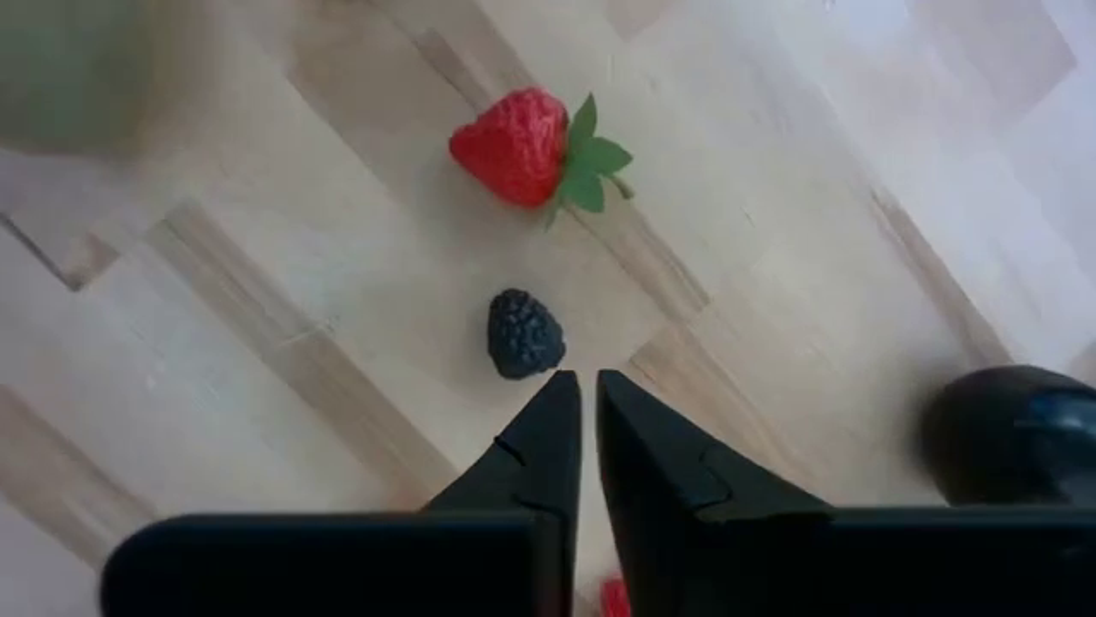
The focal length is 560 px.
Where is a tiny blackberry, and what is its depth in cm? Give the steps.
Position in the image: (524, 335)
Edge pixels: (509, 288), (535, 374)
Size in the image = √((535 - 509)² + (374 - 288)²) = 90 px
True size ≈ 2.7 cm
Depth = focal length · true size / size in the image = 560 · 2.7 / 90 = 16.8 cm
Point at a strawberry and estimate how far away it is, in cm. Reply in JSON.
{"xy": [514, 146], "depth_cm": 14.8}
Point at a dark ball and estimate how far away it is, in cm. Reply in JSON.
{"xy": [1011, 436], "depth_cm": 17.6}
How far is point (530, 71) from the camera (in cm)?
17.6
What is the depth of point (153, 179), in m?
0.162
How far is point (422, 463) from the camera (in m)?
0.180
